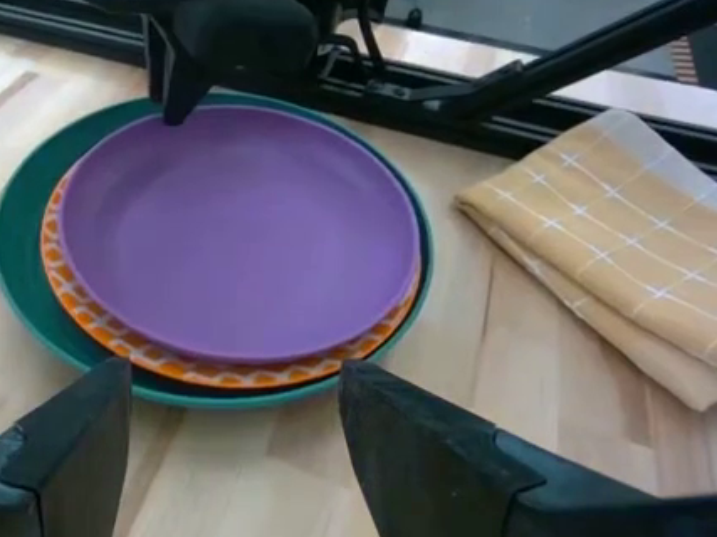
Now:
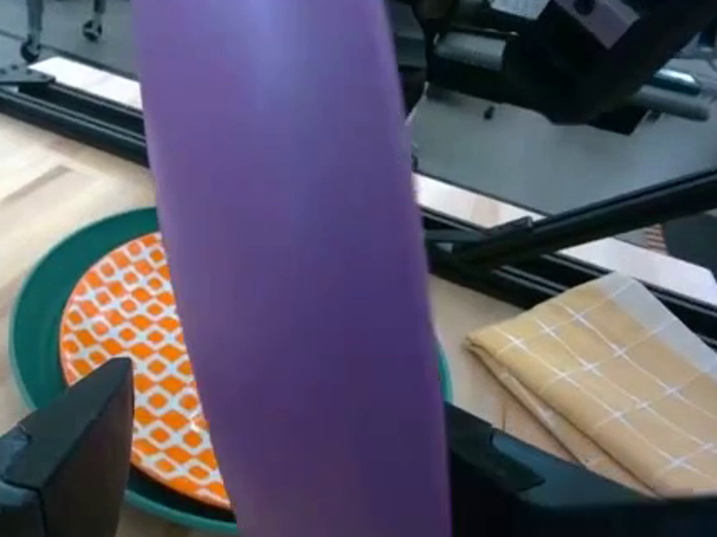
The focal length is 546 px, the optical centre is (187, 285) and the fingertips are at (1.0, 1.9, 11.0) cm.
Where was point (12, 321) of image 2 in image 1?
out of view
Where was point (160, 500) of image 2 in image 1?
[155, 387]
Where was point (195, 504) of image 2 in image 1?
[186, 386]
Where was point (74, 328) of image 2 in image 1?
[54, 236]
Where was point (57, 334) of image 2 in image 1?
[39, 245]
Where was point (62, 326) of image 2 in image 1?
[43, 236]
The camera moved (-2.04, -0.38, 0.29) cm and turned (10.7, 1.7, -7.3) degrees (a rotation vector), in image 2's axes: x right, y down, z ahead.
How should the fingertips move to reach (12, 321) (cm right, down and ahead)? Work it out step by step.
Match in image 1: out of view, so can't triangulate
Estimated depth ≈ 29.4 cm
Right of the camera = (x - centre x) × depth / focal length = (12 - 187) × 29.4 / 546 = -9.4 cm
Down from the camera = (y - centre y) × depth / focal length = (321 - 285) × 29.4 / 546 = 1.9 cm
Offset = (right, down, depth) - fingertips = (-9.4, 1.9, 29.4) - (1.0, 1.9, 11.0) = (-10.4, 0.0, 18.4) cm
Between the fingers? no
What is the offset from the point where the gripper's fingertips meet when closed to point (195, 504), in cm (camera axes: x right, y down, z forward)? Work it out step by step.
Match in image 1: (186, 386)
Lens distortion: small
Corrected for the turn = (186, 386) rotated by (-10.7, -1.7, 7.3) degrees = (149, 494)
Parallax in x = 149 - 195 = -46 px
Pixels from centre = 149 - 187 = -38 px
Depth = (focal length × move right - pixels from centre × move ahead) / parallax = (546 × (-2.04) - (-38) × 0.29) / (-46) = (-1113.84 - (-11.02)) / (-46) = -1102.82 / (-46) = 24.0 cm
Right of the camera = (x - centre x) × depth / focal length = (195 - 187) × 24.0 / 546 = 0.4 cm
Down from the camera = (y - centre y) × depth / focal length = (504 - 285) × 24.0 / 546 = 9.6 cm
Offset = (right, down, depth) - fingertips = (0.4, 9.6, 24.0) - (1.0, 1.9, 11.0) = (-0.6, 7.7, 13.0) cm
Between the fingers? no
